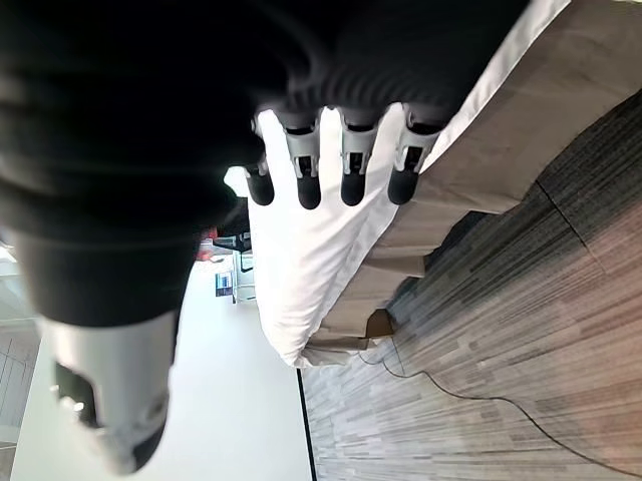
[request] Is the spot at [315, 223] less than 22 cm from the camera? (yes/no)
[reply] No
